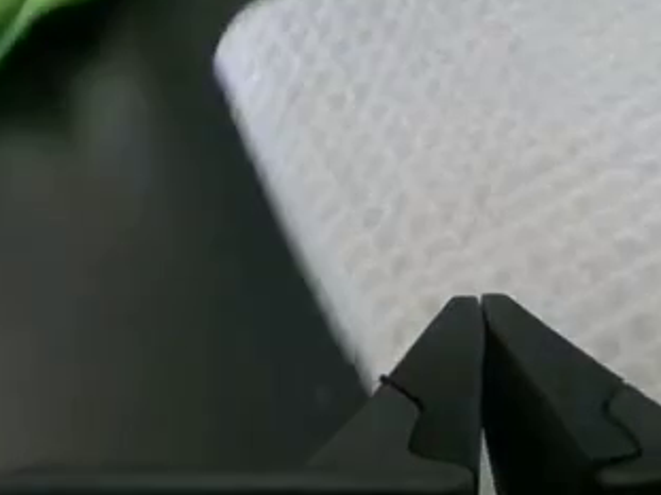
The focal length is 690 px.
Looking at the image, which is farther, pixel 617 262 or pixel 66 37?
pixel 66 37

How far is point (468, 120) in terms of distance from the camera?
0.532 feet

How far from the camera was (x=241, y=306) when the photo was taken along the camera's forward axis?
0.522 feet

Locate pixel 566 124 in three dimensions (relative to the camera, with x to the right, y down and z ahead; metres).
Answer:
(0.054, -0.028, 0.153)

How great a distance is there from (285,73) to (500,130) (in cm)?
6.3

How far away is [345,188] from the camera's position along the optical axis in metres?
0.163

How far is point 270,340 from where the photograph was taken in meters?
0.152

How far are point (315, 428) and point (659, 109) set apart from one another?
0.335ft

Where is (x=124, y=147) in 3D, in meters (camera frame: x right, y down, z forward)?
(-0.057, -0.028, 0.199)

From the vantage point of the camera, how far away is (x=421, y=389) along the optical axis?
0.238 feet

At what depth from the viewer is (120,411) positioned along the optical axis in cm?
15.5

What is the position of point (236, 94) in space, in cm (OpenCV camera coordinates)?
(-2.5, -4.2, 19.2)

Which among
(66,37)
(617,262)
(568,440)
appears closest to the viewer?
(568,440)

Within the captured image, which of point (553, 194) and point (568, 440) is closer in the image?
point (568, 440)

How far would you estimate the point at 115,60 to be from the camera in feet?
0.725

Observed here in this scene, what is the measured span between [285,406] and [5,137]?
0.433 ft

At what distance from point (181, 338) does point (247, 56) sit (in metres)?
0.084

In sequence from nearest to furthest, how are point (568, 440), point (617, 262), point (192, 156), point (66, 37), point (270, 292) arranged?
point (568, 440), point (617, 262), point (270, 292), point (192, 156), point (66, 37)

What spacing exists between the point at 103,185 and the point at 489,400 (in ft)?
0.453

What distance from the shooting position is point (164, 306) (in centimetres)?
16.6

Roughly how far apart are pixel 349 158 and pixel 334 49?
3.8cm

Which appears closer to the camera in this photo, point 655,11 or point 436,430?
point 436,430

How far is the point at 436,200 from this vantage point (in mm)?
154
